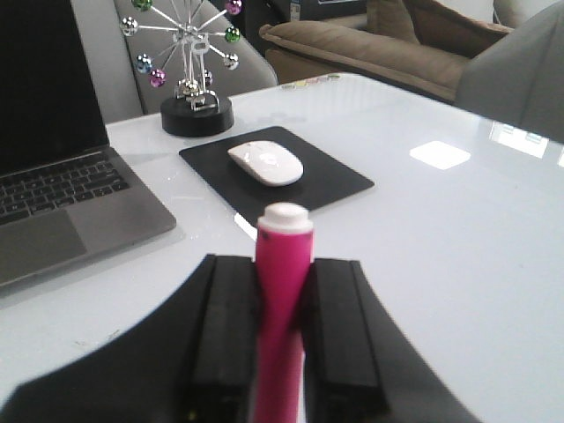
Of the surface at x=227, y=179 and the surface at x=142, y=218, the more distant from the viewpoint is the surface at x=227, y=179.
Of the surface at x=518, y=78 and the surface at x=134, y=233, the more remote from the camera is the surface at x=518, y=78.
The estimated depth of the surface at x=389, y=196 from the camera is 0.485m.
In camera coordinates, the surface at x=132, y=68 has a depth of 0.790m.
